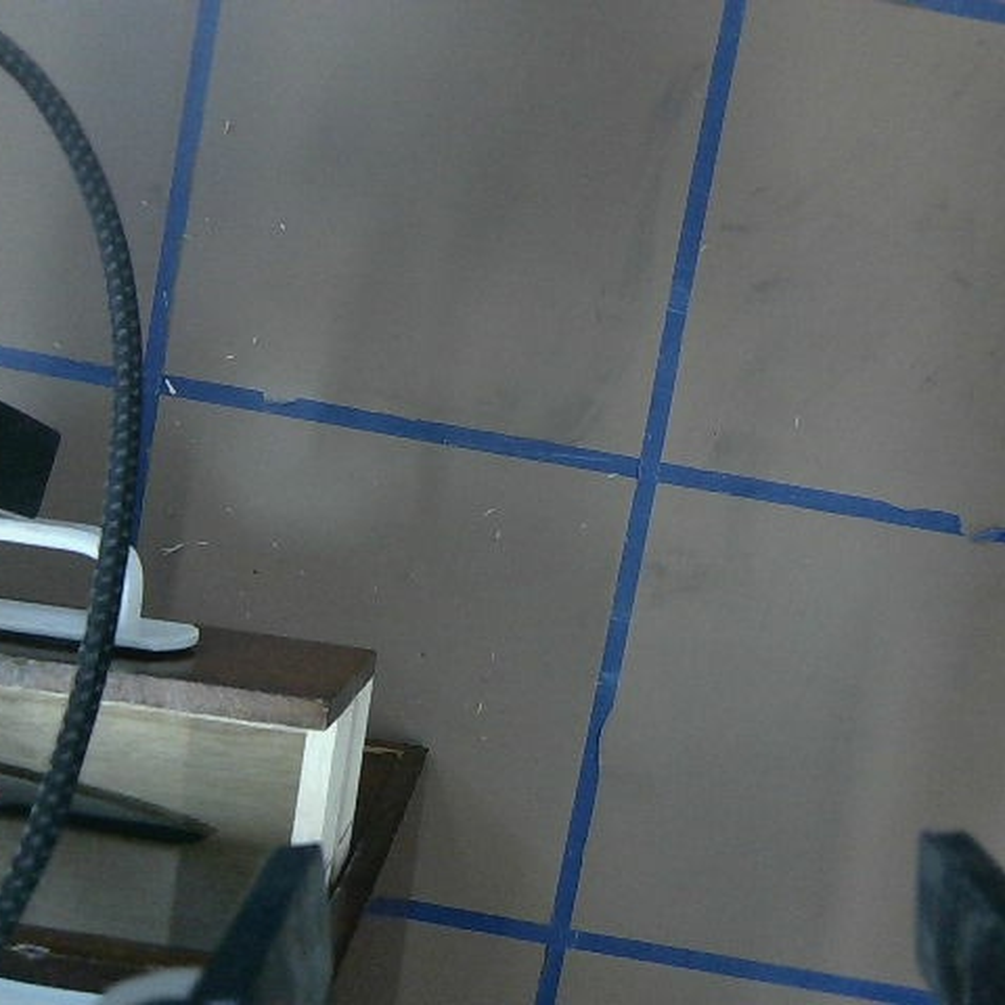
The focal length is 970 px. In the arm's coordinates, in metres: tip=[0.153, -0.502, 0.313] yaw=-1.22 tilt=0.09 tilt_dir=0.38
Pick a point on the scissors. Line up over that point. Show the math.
Scissors: pixel (143, 819)
Spot straight below the gripper: (575, 613)
Gap right in the image: about -0.160 m
Gap up in the image: about -0.057 m
Image right, in the arm's axes = (cos(yaw), sin(yaw)) = (cos(-1.22), sin(-1.22)) = (0.344, -0.939)
Image up, in the arm's axes = (-sin(yaw), cos(yaw)) = (0.939, 0.344)
Move = gap right * image right + gap up * image up = -0.160 * (0.344, -0.939) + (-0.057) * (0.939, 0.344) = (-0.109, 0.131) m
Target = tip + move = (0.153, -0.502) + (-0.109, 0.131) = (0.044, -0.371) m
Length of the move = sqrt((-0.109)^2 + 0.131^2) = 0.170 m
Lined up already (within 0.02 m)? 0.170 >= 0.02, so no
